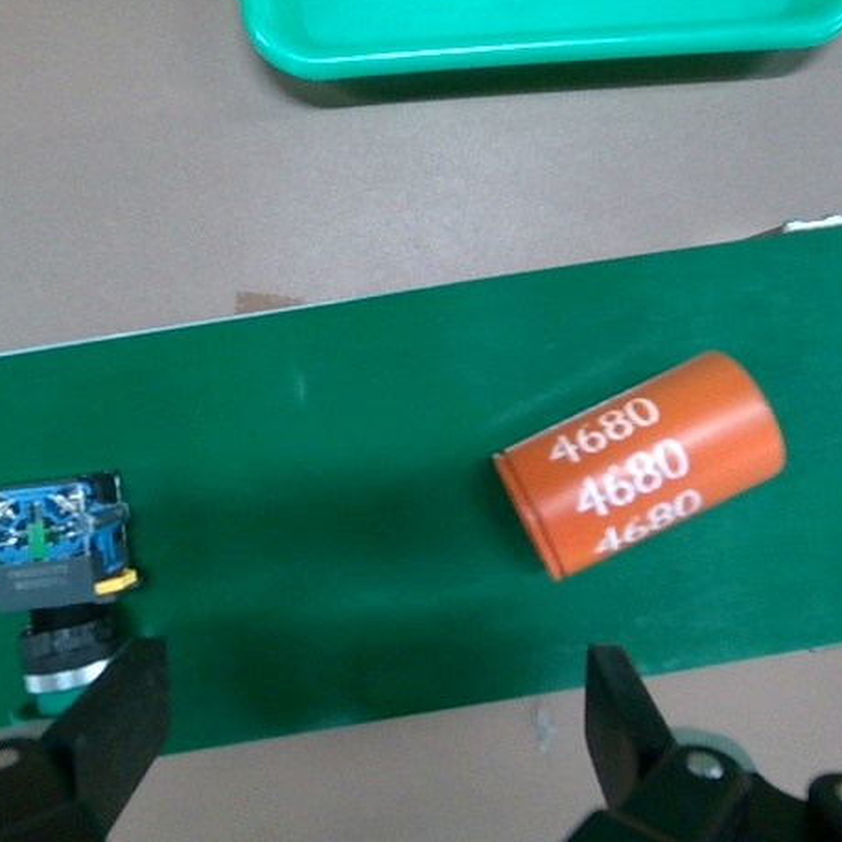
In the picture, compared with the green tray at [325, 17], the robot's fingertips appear lower.
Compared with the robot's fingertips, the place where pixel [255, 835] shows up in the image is lower.
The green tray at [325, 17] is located 26.3 cm from the end effector's fingertips.
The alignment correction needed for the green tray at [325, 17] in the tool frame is 3.2 cm to the left and 20.5 cm up.
